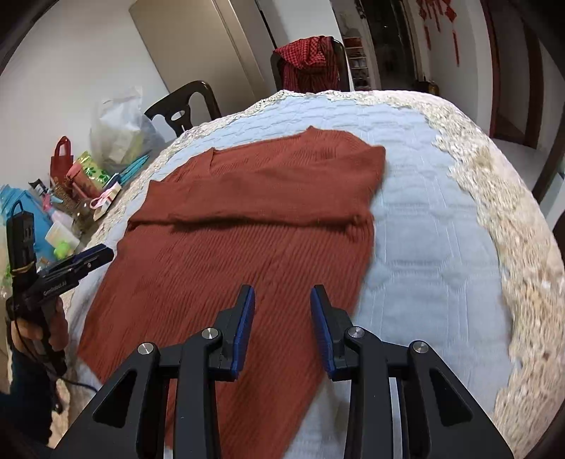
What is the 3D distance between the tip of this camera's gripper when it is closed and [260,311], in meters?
0.027

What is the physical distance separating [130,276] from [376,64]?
354.3cm

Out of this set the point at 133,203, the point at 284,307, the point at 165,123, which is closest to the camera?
the point at 284,307

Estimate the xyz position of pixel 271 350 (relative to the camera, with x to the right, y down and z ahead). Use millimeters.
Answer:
(-6, 72, 124)

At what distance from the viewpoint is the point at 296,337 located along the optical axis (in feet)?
0.413

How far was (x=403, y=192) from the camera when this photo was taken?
18.3cm

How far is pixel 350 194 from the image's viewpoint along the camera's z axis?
0.179m

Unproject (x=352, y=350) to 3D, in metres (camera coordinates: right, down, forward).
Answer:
(0.027, 0.043, 0.070)

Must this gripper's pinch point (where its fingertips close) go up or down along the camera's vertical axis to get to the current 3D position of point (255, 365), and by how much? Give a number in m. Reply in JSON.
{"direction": "down", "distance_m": 0.045}

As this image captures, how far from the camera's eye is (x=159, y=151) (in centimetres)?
68.0

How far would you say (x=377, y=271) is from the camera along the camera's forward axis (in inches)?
5.69

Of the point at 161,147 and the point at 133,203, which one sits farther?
the point at 161,147

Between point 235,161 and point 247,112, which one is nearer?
point 235,161

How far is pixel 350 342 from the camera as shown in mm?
72

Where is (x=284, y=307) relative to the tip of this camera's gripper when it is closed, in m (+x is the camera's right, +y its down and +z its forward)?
(0.001, 0.011, 0.013)

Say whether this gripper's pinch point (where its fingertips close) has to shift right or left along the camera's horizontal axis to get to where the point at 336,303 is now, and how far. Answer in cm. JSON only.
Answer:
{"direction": "right", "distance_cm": 3.4}

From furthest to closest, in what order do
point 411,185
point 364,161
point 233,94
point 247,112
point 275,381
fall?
1. point 233,94
2. point 247,112
3. point 364,161
4. point 411,185
5. point 275,381

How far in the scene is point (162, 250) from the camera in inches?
8.71

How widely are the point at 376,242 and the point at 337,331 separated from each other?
0.339 feet

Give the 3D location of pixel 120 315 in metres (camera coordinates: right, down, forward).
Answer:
(-0.176, 0.086, 0.179)

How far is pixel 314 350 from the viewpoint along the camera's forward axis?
0.118 m

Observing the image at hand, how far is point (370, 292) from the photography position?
13.7 centimetres

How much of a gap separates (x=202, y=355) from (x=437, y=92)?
3.422m

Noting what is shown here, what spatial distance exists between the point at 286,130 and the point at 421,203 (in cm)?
26.6

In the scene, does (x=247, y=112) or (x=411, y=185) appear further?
(x=247, y=112)

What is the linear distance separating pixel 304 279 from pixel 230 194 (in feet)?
0.474

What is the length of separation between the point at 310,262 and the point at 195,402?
12.5cm
